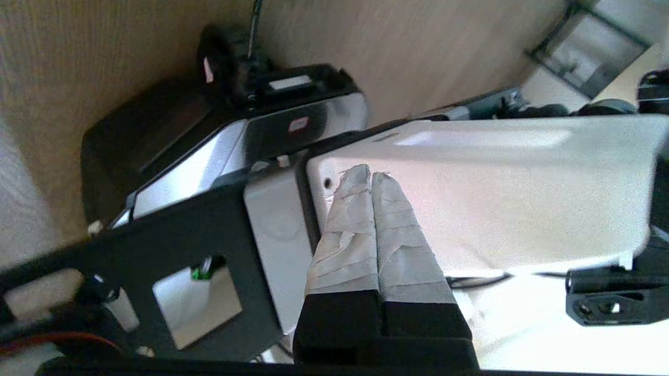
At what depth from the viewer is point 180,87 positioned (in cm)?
56.1

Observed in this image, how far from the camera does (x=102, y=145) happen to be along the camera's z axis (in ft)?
1.622

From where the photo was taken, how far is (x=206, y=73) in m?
0.575

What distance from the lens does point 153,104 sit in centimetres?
53.1
